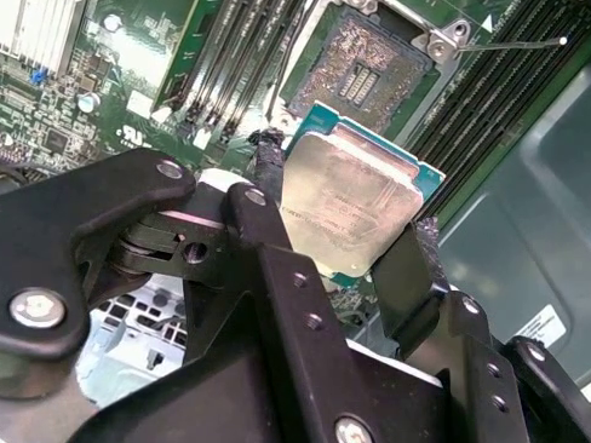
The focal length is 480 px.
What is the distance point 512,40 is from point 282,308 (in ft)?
0.702

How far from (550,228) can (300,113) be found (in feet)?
0.434

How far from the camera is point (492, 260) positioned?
0.769 feet

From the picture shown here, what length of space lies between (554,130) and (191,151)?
193 millimetres

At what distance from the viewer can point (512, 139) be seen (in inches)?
10.14

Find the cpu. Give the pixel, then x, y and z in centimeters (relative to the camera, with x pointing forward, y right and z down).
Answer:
(353,200), at (14.4, 1.7, -0.6)

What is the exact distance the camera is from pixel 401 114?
25.4cm

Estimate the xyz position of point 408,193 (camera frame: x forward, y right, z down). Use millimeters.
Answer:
(141, 33, -8)

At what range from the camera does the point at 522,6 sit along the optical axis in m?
0.222

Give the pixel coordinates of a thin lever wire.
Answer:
(522, 44)

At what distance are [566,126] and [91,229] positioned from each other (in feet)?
0.771

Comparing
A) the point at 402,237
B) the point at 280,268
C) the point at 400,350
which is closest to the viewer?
the point at 280,268

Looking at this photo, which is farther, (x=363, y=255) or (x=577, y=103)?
(x=577, y=103)

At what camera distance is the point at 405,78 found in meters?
0.244

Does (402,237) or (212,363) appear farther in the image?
(402,237)

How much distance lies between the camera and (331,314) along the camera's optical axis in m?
0.081

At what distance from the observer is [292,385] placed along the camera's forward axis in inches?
2.55

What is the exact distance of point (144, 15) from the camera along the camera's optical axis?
0.239 metres

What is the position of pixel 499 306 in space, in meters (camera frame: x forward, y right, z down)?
(0.214, 0.092, 0.039)
